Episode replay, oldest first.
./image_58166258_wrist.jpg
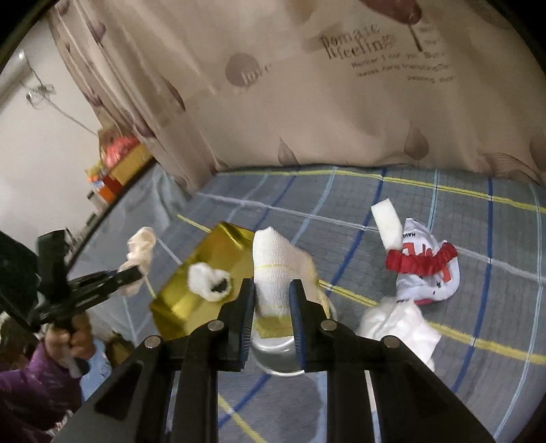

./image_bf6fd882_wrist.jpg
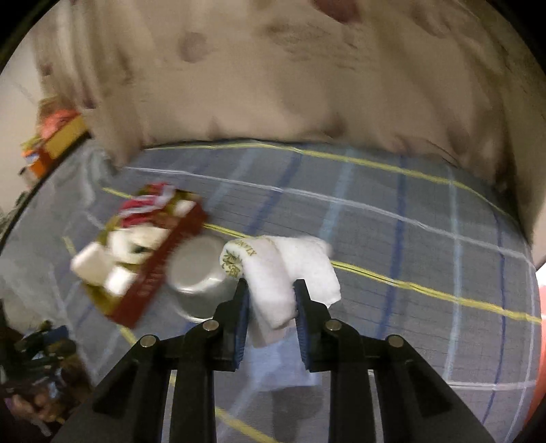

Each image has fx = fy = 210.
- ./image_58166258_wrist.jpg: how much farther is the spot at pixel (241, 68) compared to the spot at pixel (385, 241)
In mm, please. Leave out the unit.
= 128
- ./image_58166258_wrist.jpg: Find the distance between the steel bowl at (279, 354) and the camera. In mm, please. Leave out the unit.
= 201
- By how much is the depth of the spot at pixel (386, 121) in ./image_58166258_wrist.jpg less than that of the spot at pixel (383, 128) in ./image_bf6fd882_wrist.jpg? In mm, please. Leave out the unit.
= 57
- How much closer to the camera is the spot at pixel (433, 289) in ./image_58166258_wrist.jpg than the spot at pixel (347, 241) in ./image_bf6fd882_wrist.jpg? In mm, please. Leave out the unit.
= 114
